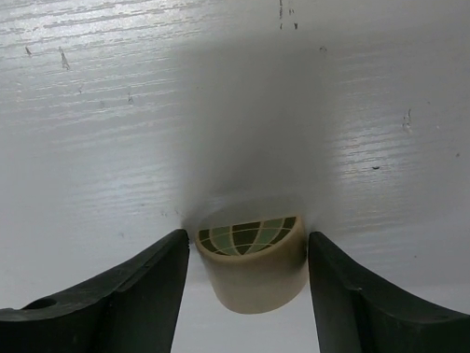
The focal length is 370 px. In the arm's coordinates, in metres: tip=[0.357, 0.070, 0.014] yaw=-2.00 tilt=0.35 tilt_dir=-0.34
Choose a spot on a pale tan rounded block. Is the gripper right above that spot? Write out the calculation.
Pale tan rounded block: pixel (255, 283)
Where the gripper would land: (246, 239)
Error right in the image ≈ 0.005 m
Error up in the image ≈ -0.003 m
Image right, in the arm's axes = (cos(yaw), sin(yaw)) = (cos(-2.00), sin(-2.00)) = (-0.416, -0.909)
Image up, in the arm's axes = (-sin(yaw), cos(yaw)) = (0.909, -0.416)
Move = error right · image right + error up · image up = 0.005 · (-0.416, -0.909) + (-0.003) · (0.909, -0.416) = (-0.005, -0.003) m
Goal = tip + move = (0.357, 0.070) + (-0.005, -0.003) = (0.352, 0.067) m
Length of the move = √((-0.005)² + (-0.003)²) = 0.006 m
Lined up (within 0.02 m)? 0.006 < 0.02, so yes
